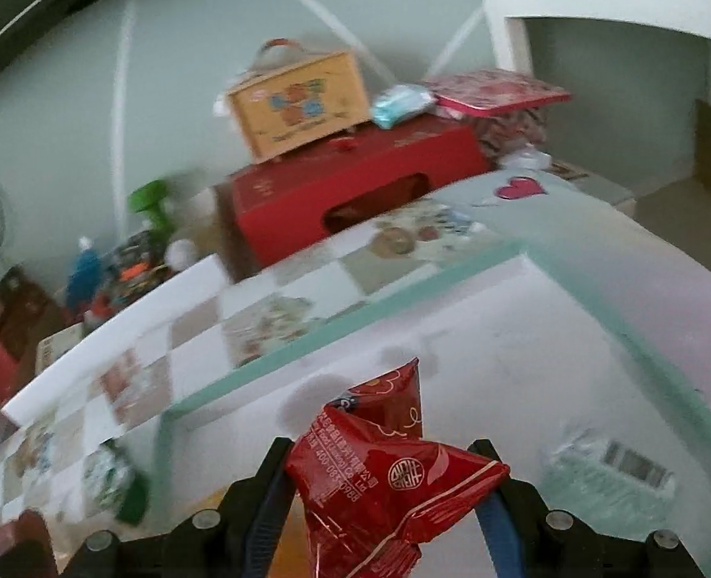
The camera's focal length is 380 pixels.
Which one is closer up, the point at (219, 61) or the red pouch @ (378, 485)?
the red pouch @ (378, 485)
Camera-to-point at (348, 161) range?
about 47.6 centimeters
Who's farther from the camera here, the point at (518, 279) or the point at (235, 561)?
the point at (518, 279)
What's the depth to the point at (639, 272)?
about 23.0 centimeters
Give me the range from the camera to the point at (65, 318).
about 50.5 centimeters
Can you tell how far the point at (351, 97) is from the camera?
about 55.3 centimeters
